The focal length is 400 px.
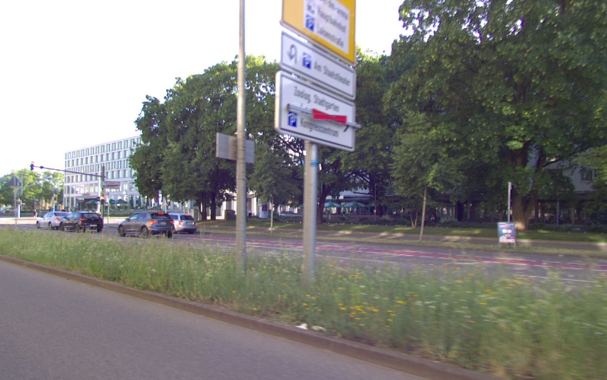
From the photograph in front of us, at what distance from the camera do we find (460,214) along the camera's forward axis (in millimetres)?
63623

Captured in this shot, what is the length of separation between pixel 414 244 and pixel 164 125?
27.7 metres

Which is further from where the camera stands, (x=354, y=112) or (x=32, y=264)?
(x=32, y=264)

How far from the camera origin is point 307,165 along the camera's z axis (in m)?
6.01

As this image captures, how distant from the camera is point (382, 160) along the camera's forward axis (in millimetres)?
27997

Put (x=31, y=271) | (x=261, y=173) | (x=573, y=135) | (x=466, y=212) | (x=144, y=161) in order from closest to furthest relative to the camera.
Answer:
(x=31, y=271) < (x=573, y=135) < (x=261, y=173) < (x=144, y=161) < (x=466, y=212)

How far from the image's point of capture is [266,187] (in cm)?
2653

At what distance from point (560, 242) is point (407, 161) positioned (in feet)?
28.6

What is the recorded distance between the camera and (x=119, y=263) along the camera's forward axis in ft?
28.1

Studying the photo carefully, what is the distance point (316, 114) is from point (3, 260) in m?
10.1

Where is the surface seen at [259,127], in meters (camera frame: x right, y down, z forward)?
(-3.16, -4.37, 28.83)

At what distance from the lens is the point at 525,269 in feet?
36.7

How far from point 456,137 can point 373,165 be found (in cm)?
609

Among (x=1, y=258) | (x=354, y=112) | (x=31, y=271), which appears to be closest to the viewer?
(x=354, y=112)

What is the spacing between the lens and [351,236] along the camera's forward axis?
2730 centimetres

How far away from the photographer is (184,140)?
37.0 metres

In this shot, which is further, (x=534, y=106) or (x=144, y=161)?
(x=144, y=161)

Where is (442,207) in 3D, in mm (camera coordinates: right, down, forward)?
(9150, 1131, 27041)

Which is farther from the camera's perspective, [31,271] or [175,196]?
[175,196]

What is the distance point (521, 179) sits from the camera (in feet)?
72.2

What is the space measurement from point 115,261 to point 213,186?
112ft

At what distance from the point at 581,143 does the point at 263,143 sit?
2157 cm

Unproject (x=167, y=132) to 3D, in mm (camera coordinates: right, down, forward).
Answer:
(-13191, -5440, 38121)
